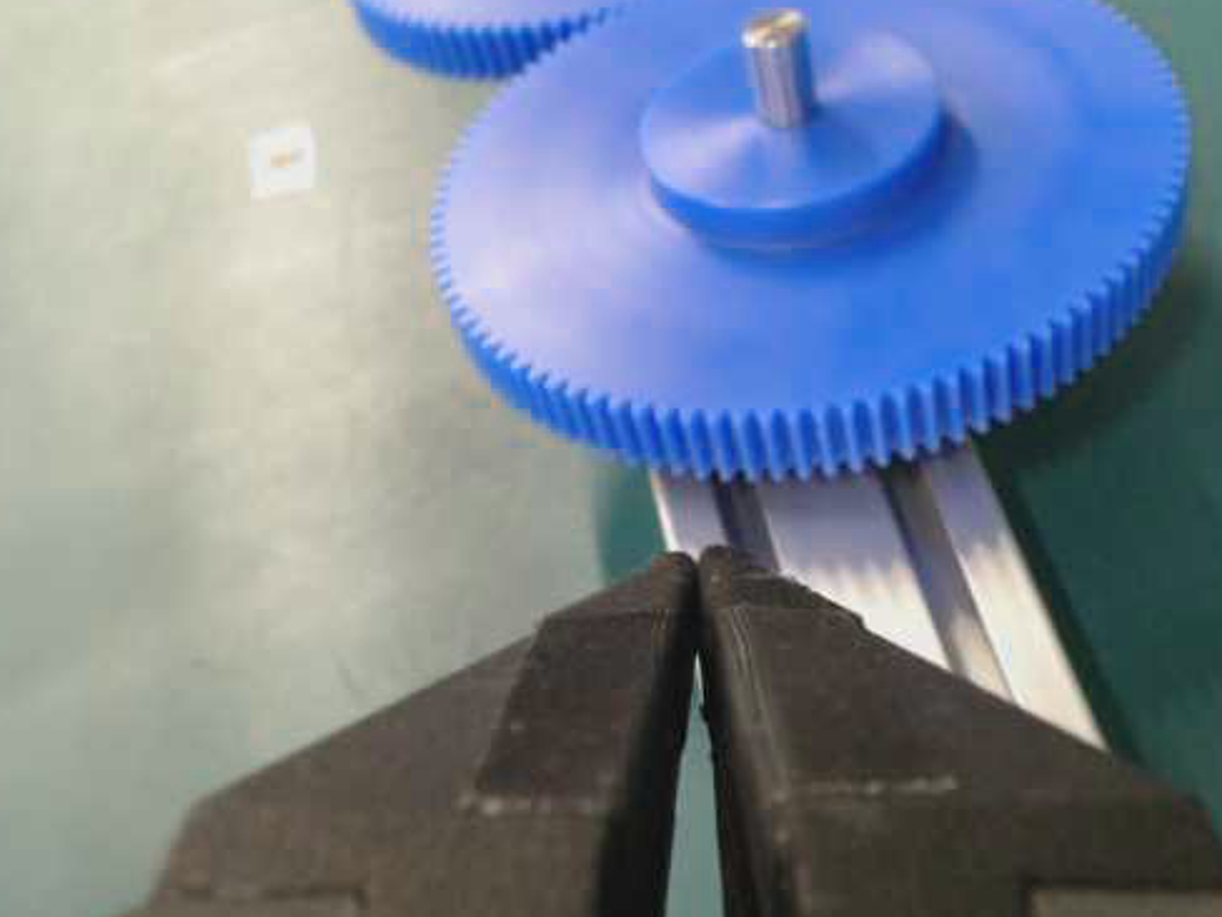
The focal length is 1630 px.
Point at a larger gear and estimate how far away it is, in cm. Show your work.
Location: (807, 279)
Edges: (433, 248), (1188, 179)
Size in the image = √((1188 - 433)² + (248 - 179)²) = 758 px
True size ≈ 14.6 cm
Depth = focal length · true size / size in the image = 1630 · 14.6 / 758 = 31.4 cm
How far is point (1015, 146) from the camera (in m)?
0.313
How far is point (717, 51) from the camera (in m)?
0.336
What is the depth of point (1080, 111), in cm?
31.6
